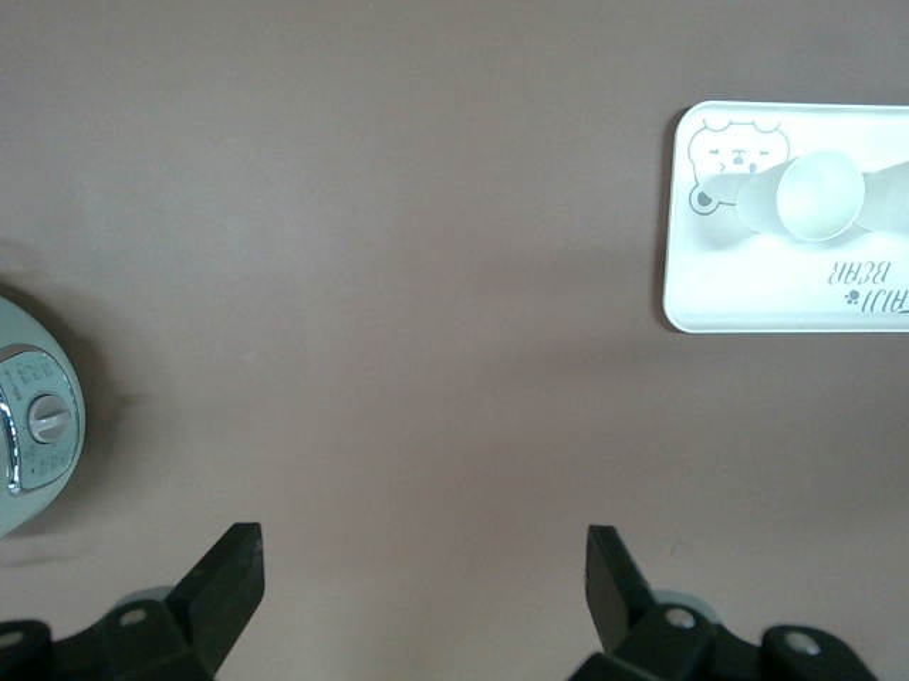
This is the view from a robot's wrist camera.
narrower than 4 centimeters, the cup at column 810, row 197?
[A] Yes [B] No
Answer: B
